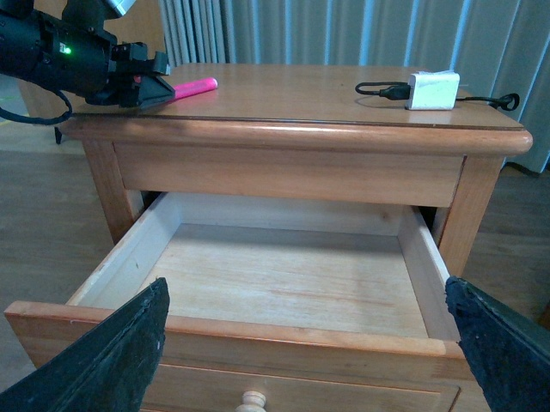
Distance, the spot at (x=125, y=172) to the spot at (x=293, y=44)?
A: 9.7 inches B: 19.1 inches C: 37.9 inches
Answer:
C
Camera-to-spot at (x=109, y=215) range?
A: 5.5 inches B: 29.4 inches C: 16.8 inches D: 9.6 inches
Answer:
C
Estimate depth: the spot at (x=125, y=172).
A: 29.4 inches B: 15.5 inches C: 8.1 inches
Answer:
B
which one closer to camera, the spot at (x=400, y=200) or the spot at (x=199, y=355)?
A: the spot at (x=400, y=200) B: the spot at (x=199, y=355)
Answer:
B
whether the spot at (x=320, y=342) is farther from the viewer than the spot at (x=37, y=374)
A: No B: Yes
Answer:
B
